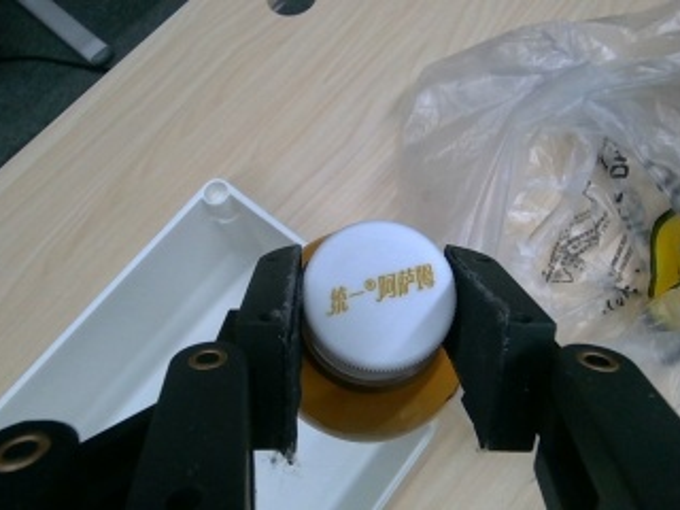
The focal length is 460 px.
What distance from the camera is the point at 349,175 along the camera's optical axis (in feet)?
1.273

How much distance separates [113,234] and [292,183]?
0.156 meters

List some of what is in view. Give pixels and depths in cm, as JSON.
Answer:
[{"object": "tray", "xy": [149, 341], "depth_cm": 34.4}]

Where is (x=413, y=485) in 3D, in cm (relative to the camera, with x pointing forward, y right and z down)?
(31.0, 4.9, 15.6)

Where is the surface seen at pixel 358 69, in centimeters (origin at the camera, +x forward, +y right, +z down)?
(42.2, 1.6, -17.0)

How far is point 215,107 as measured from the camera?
0.419 m

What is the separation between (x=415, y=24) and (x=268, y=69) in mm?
144

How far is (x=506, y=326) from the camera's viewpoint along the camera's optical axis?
7.4 cm

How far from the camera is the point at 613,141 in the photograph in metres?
0.345

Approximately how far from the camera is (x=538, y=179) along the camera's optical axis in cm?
37.2

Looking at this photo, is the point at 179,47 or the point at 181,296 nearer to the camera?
the point at 181,296

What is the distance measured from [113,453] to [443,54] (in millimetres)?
433

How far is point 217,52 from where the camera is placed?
17.32 inches

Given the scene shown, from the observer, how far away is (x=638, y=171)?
1.171ft

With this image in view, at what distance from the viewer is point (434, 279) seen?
93mm

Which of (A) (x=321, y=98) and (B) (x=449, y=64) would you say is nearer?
(B) (x=449, y=64)

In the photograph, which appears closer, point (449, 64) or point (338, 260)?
point (338, 260)

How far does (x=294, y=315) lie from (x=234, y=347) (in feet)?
0.049
